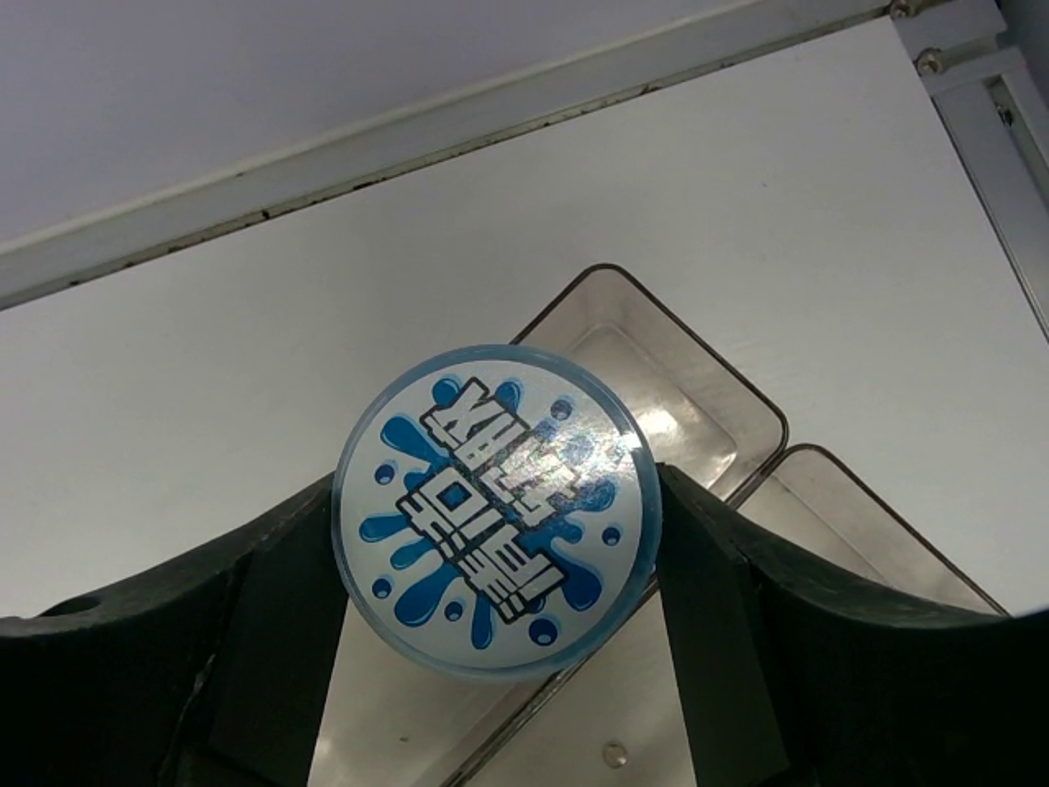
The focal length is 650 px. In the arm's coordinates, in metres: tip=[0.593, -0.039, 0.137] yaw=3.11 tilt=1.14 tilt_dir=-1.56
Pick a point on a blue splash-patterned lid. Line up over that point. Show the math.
Blue splash-patterned lid: at (497, 523)
Going straight down, the gripper lands at: (504, 482)
Error right in the image ≈ 0.003 m
Error up in the image ≈ -0.012 m
Image right, in the arm's axes = (cos(yaw), sin(yaw)) = (cos(3.11), sin(3.11)) = (-1.000, 0.032)
Image up, in the arm's axes = (-sin(yaw), cos(yaw)) = (-0.032, -1.000)
Move = error right × image right + error up × image up = 0.003 × (-1.000, 0.032) + (-0.012) × (-0.032, -1.000) = (-0.003, 0.012) m
Goal = tip + move = (0.593, -0.039) + (-0.003, 0.012) = (0.590, -0.027) m
Distance to move = √((-0.003)² + 0.012²) = 0.012 m
Already lined up (within 0.02 m)? 0.012 < 0.02, so yes
